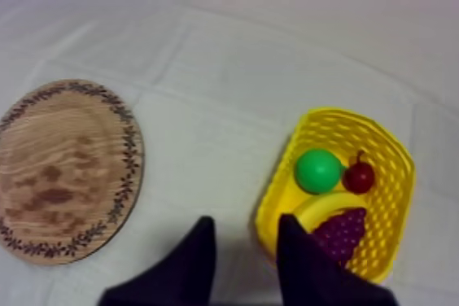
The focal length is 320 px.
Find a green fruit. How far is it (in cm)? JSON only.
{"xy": [318, 169], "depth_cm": 42.1}
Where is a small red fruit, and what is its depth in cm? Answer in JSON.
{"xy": [360, 175], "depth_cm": 44.1}
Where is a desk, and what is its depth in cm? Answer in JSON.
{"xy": [220, 122], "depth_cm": 48.4}
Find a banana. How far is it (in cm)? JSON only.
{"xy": [332, 203], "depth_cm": 42.3}
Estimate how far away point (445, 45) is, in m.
0.47
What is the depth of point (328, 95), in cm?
53.4
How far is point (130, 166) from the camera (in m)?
0.43
